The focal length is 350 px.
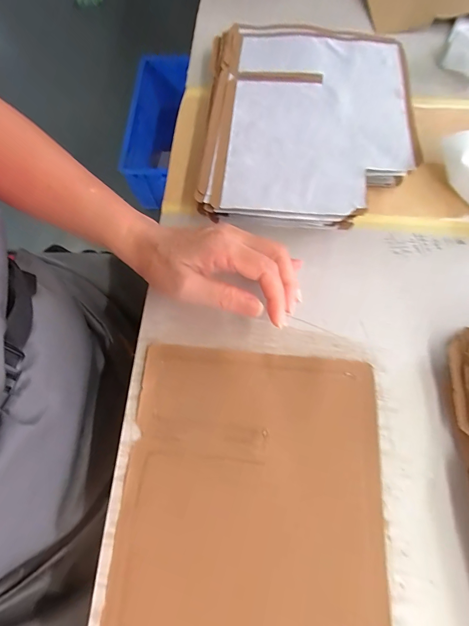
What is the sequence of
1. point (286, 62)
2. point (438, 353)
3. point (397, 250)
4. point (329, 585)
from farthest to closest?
1. point (286, 62)
2. point (397, 250)
3. point (438, 353)
4. point (329, 585)

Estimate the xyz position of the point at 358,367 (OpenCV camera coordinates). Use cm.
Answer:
(10.5, 4.6, 29.8)

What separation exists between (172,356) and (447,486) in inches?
9.30

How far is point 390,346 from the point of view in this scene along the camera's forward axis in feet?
0.998

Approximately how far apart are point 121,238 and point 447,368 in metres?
0.288

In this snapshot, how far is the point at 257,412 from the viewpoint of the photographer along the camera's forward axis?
0.287 m

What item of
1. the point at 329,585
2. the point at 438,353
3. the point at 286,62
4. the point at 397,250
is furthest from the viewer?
the point at 286,62

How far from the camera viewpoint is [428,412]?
0.284 meters

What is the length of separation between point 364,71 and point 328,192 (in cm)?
13.4

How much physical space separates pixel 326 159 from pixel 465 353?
8.21 inches

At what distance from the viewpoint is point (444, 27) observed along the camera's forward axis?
0.425 metres

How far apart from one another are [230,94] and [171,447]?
1.114 feet

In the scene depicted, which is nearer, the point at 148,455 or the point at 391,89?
the point at 148,455

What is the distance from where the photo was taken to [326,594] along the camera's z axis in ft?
0.801

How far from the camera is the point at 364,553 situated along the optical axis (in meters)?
0.254

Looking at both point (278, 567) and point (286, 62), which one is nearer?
point (278, 567)

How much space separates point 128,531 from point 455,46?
604mm

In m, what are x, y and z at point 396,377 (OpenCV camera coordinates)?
(0.136, 0.054, 0.296)

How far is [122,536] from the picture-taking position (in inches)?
10.20

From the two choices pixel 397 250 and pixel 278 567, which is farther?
pixel 397 250

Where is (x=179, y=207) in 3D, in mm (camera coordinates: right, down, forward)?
(-56, -106, 355)

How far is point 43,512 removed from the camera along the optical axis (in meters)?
0.273

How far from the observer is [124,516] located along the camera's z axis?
263mm
